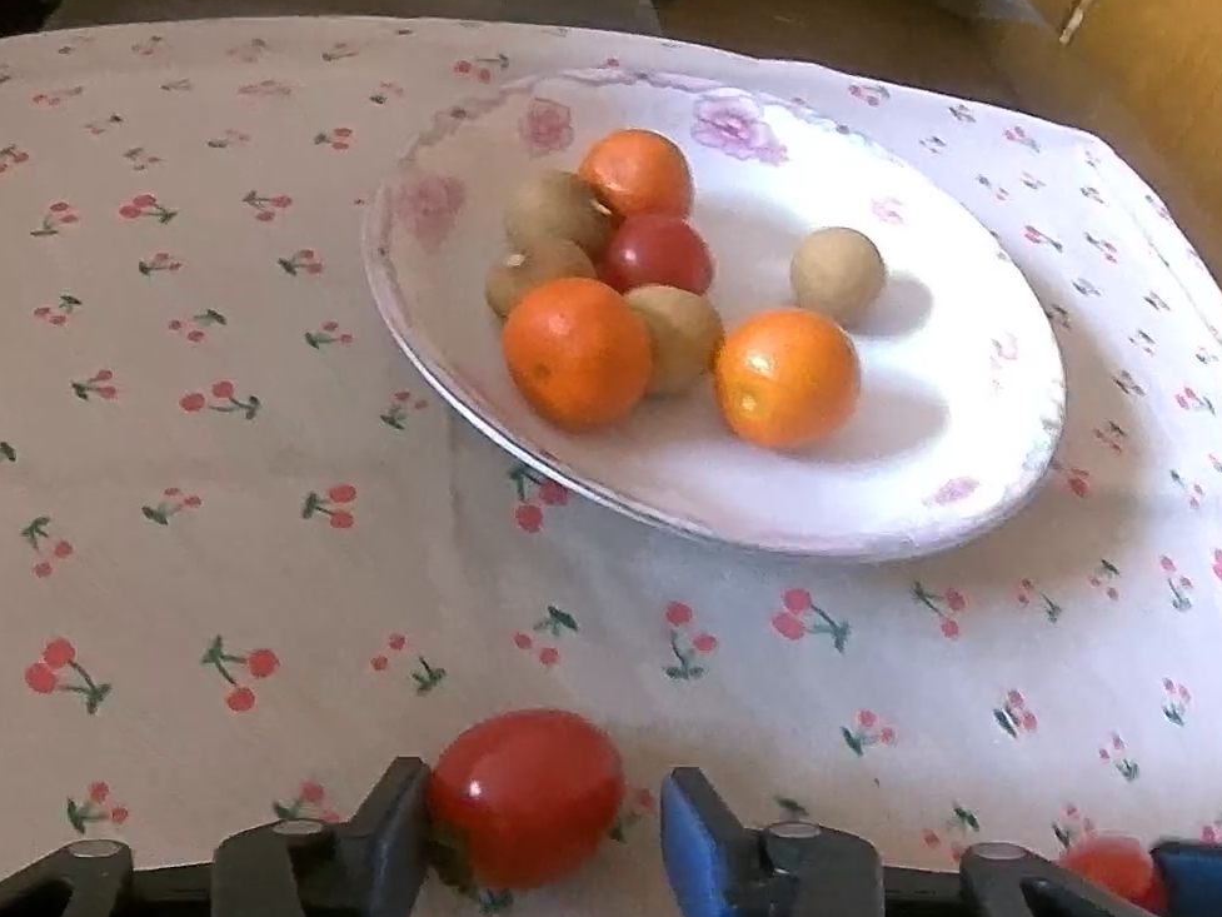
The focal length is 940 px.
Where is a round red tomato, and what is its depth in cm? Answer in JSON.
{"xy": [528, 791], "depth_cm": 14.4}
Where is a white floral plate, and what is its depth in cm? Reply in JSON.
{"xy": [951, 435], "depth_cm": 23.0}
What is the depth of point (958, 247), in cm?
25.6
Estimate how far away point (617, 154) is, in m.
0.237
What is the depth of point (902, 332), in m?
0.258
